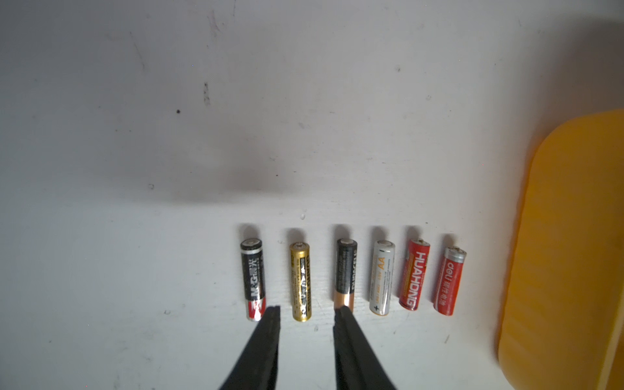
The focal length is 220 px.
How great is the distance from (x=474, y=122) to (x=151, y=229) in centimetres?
22.8

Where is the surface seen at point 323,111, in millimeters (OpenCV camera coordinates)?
(9, -48, 139)

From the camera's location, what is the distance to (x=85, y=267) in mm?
129

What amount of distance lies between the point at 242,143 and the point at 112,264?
103 millimetres

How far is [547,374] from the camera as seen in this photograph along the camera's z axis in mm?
154

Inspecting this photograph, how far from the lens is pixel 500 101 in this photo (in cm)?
16.0

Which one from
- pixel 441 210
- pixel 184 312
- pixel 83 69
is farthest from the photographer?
pixel 441 210

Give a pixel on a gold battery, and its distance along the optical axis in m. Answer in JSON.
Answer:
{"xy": [301, 281], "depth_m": 0.140}

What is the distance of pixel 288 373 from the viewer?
0.534 feet

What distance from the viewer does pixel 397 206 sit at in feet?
0.52

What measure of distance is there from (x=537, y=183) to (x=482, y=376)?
16.8 cm

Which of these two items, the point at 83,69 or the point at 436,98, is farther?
the point at 436,98

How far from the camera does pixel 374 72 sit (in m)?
0.14

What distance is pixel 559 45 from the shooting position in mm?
161

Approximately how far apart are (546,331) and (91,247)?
30.8 cm

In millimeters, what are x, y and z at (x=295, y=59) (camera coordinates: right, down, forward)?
(-8, -75, 132)

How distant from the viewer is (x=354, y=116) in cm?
14.3

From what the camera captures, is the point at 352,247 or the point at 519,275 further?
the point at 519,275
